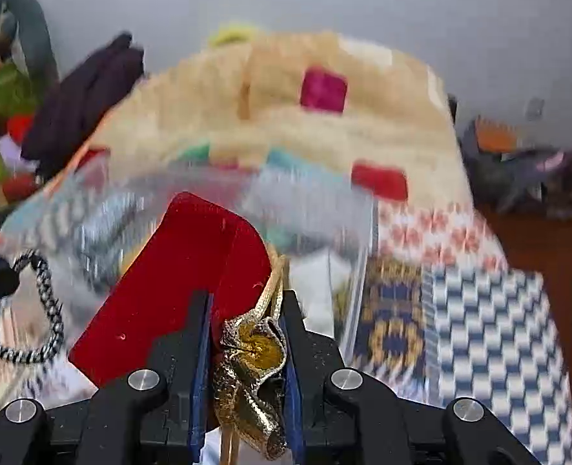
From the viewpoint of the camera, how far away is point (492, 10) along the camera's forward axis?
1234mm

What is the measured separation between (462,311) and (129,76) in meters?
0.923

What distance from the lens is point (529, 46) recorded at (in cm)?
129.1

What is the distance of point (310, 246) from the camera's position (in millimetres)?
380

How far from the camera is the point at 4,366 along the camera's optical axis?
0.247m

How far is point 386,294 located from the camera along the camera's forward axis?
0.325 meters

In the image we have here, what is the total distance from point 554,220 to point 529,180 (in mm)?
236

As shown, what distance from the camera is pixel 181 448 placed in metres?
0.063

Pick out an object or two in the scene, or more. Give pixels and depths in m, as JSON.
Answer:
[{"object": "red pouch", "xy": [173, 270], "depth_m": 0.137}]

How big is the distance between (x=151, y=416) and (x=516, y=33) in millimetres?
1750

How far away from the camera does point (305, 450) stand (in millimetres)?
67

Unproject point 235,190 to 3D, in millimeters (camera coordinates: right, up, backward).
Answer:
(-58, 49, -463)

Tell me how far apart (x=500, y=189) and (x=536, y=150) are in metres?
0.199

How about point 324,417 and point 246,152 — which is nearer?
point 324,417

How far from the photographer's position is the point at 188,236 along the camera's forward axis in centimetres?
14.4

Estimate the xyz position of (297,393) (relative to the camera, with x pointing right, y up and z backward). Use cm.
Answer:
(0.3, -3.4, -8.0)

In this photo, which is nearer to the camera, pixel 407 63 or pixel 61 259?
pixel 61 259

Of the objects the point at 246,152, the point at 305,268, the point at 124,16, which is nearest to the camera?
the point at 305,268
